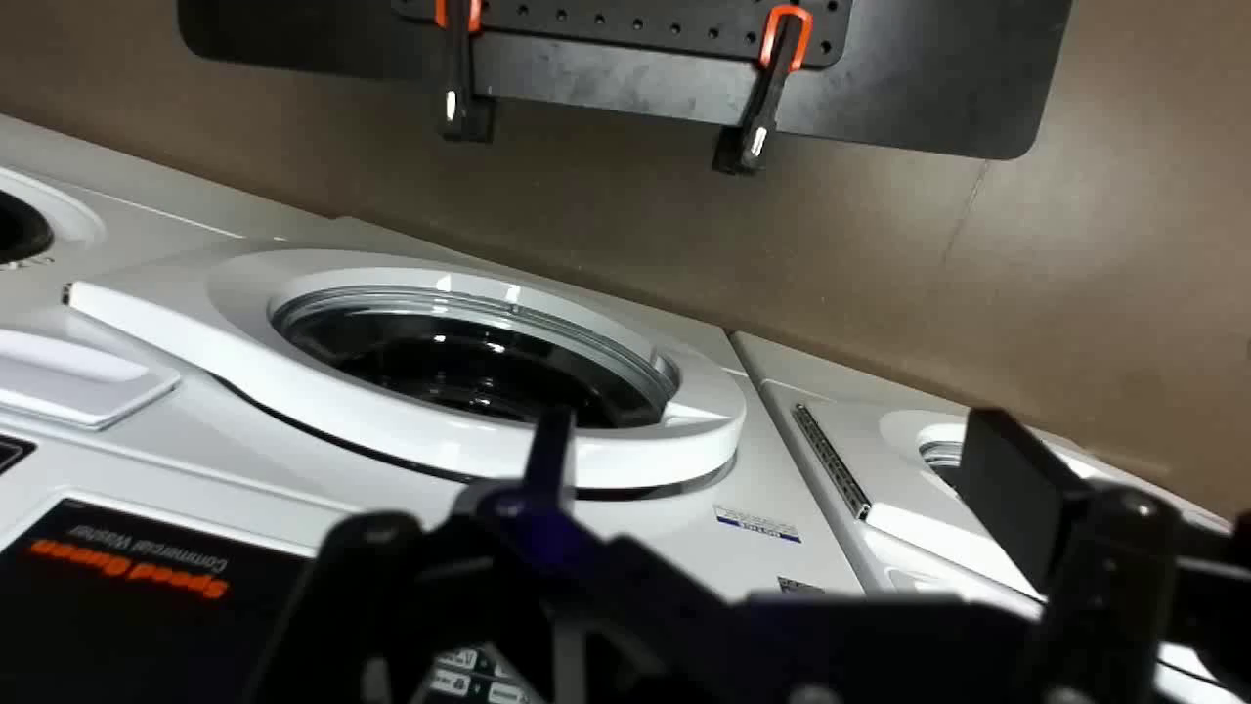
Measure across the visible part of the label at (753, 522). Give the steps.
Real size ≈ 7.5 cm
Edges: (715, 513), (798, 534)
Size in pixels = sqrt((798 - 715)^2 + (534 - 513)^2) = 86 px
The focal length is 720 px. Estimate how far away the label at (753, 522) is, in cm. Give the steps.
Distance = focal length * real size / size in pixels = 720 * 7.5 / 86 = 62.8 cm
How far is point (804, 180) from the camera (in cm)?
122.0
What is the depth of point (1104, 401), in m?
1.354
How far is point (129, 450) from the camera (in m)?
0.442
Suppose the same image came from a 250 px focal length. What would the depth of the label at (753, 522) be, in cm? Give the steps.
Distance = focal length * real size / size in pixels = 250 * 7.5 / 86 = 21.8 cm
